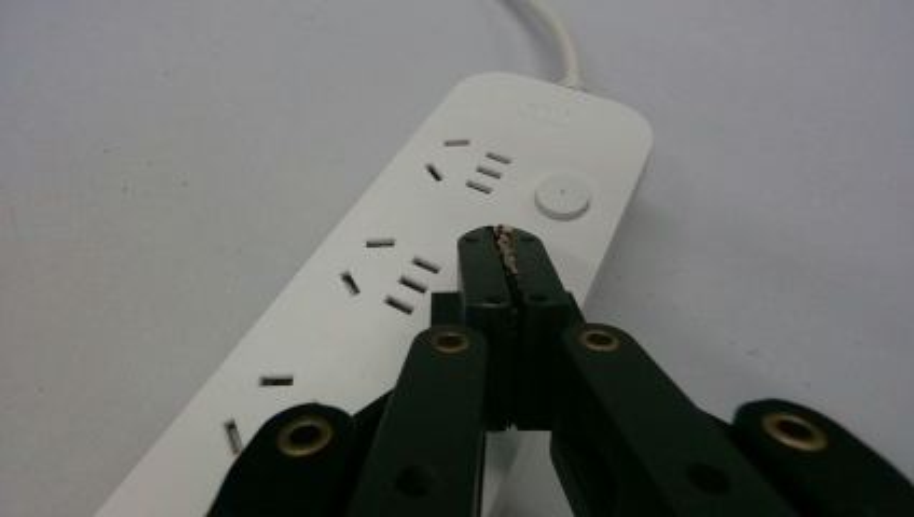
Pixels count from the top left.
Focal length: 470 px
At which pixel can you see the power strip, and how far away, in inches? (432, 203), 5 inches
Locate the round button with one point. (561, 199)
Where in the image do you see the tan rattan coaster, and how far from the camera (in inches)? not in view
